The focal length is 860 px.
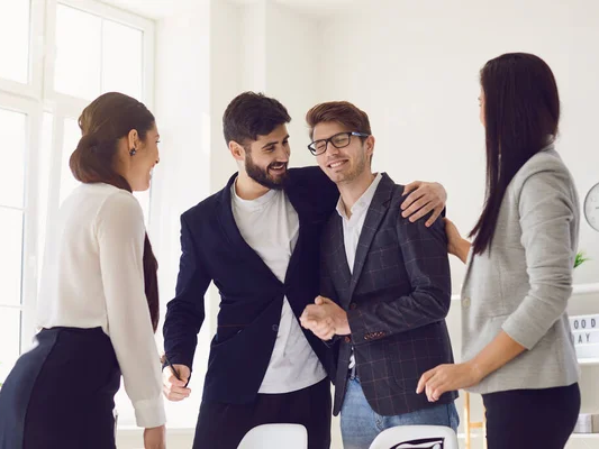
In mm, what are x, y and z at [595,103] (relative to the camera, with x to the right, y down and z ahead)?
(1577, -645, 4580)

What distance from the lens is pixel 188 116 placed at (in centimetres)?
529

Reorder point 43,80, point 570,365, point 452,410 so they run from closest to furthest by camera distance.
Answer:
point 570,365
point 452,410
point 43,80

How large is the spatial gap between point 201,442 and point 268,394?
241mm

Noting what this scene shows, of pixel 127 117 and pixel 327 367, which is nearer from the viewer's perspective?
pixel 127 117

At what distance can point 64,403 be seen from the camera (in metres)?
1.73

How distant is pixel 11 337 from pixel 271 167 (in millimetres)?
2405

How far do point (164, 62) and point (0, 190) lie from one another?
1506mm

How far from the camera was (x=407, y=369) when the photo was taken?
227 centimetres

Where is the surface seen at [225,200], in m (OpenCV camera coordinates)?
(-0.23, -0.08, 2.68)

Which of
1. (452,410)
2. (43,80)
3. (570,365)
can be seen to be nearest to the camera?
(570,365)

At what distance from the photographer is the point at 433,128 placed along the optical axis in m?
5.26

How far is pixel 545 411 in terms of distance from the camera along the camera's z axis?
5.43ft

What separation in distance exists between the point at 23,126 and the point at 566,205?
11.9 feet

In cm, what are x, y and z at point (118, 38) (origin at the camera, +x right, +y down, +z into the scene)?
(-114, -117, 538)

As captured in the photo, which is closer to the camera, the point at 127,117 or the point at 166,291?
the point at 127,117

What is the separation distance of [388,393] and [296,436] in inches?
10.5

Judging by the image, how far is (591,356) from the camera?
4.04 m

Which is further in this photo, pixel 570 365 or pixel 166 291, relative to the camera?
pixel 166 291

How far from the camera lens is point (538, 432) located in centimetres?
164

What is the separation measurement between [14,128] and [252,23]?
1.71m

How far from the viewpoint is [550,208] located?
1.69 m

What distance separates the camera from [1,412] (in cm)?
175
